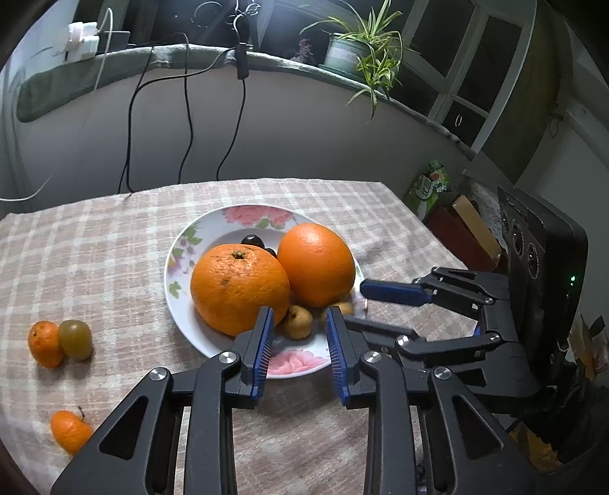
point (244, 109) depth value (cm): 36.9
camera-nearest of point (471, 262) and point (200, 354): point (200, 354)
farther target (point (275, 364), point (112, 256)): point (112, 256)
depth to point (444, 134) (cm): 63.3
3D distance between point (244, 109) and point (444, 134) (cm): 68.3
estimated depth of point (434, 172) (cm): 71.4
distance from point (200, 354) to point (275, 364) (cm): 6.1
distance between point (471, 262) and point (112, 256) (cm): 94.2
